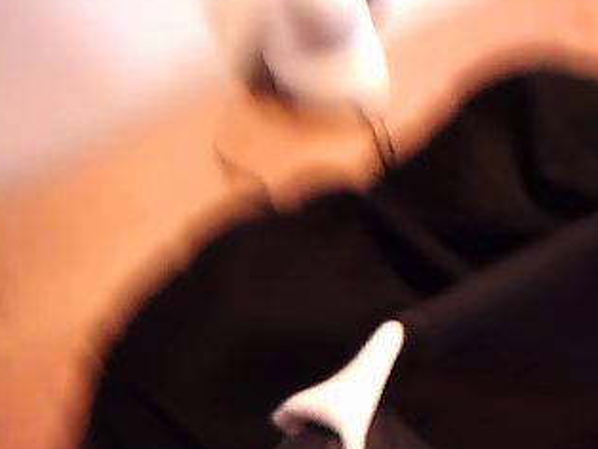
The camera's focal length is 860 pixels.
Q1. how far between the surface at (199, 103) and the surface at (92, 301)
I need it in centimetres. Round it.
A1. 19 cm.

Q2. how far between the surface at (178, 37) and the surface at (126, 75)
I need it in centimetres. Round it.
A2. 4 cm.

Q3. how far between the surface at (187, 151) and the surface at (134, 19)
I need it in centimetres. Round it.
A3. 9 cm.

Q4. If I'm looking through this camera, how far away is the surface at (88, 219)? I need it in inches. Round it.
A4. 22 in.

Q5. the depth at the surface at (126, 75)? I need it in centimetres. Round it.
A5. 59 cm.

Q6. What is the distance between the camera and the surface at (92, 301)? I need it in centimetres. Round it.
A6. 50 cm.

